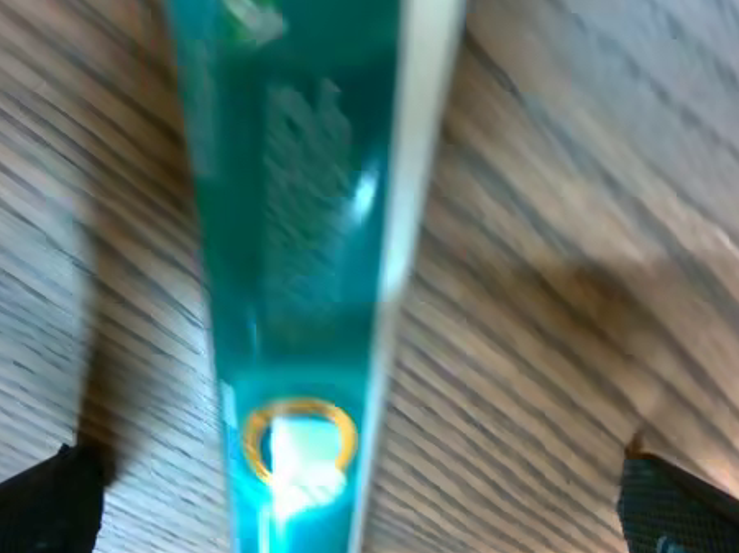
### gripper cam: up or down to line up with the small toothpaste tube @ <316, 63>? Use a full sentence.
To point straight at the small toothpaste tube @ <316, 63>, the robot's hand shifts in its camera picture up.

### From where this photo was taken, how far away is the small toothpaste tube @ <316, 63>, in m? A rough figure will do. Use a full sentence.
The estimated depth of the small toothpaste tube @ <316, 63> from the camera is 0.06 m.

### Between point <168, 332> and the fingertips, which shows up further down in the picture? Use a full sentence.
The fingertips are further down in the picture.

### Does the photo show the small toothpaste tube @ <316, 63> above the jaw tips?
Yes.

